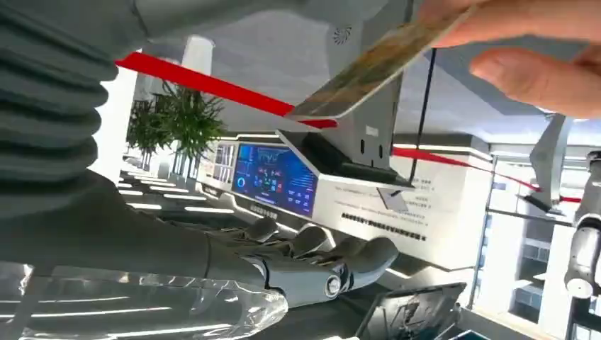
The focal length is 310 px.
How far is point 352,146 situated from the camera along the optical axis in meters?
1.02

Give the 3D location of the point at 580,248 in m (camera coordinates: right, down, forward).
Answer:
(1.206, 0.330, 1.310)

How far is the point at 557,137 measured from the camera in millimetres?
2732

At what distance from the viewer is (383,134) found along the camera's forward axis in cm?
111.7

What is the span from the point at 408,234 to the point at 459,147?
62.97 inches

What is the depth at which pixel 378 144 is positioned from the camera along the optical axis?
1.10 m

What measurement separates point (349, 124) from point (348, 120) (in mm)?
15

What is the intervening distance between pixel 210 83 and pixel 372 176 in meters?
0.59

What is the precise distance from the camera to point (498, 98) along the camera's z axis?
9.748 feet

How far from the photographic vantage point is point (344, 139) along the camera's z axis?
104.7 cm

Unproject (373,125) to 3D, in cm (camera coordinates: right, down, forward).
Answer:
(25.7, -16.3, 108.5)

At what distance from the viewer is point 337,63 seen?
1109 millimetres

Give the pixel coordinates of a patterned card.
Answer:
(375, 66)

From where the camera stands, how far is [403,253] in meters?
5.04
